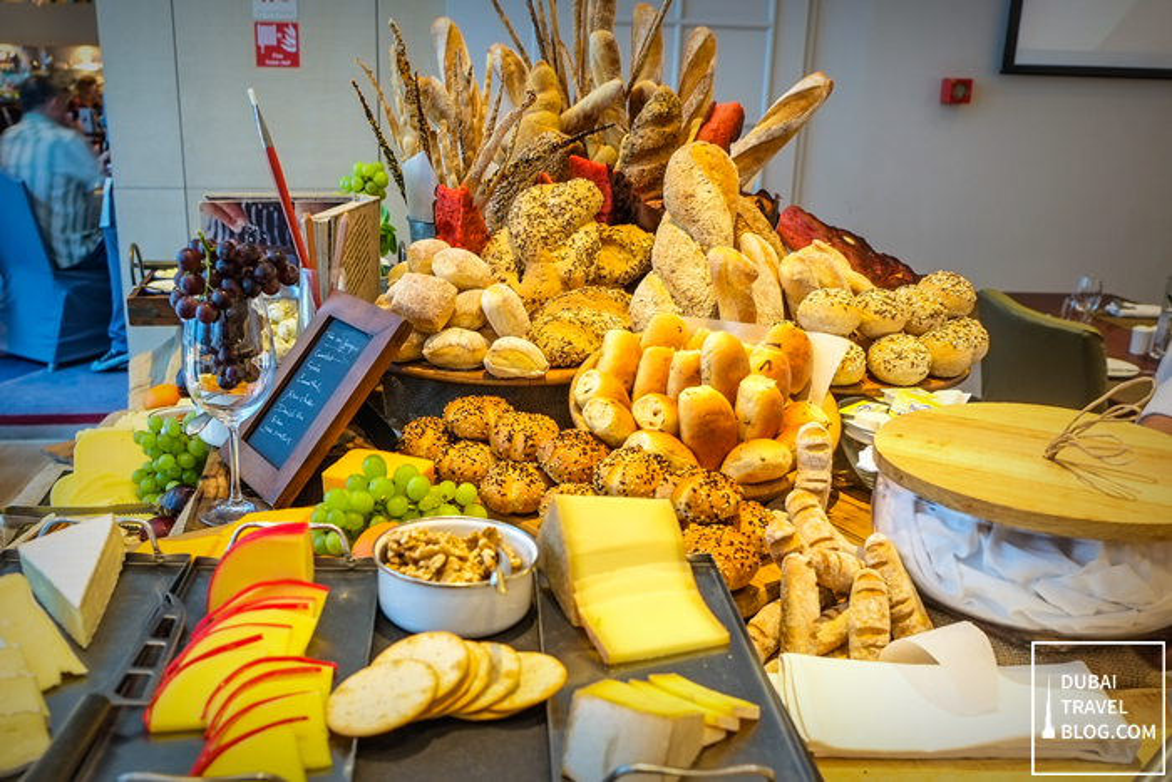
What's the cheese wedge @ column 76, row 573's width? Tell me briefly.
That'd be about 79 mm.
open gripper how much for the white ceramic bowl @ column 457, row 598? Tell me briefly.
My estimate is 108 mm.
What width must the gripper clear to close on the glass with grapes @ column 226, row 344? Tell me briefly.
Best guess: 83 mm.
What's the range from the camera to the cheese wedge @ column 76, row 573? Tell me briefly.
It's 775 mm away.
wondering how long the glass with grapes @ column 226, row 344 is
Tell me briefly.
265 mm end to end.
